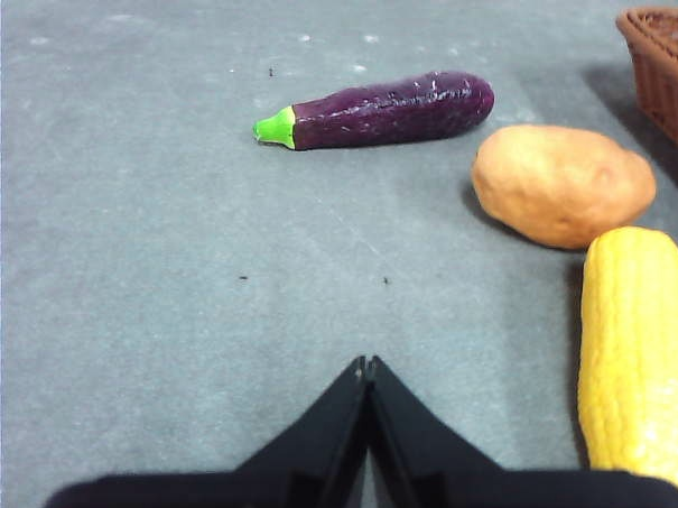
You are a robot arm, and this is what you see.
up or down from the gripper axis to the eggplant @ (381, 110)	up
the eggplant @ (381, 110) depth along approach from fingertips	24 centimeters
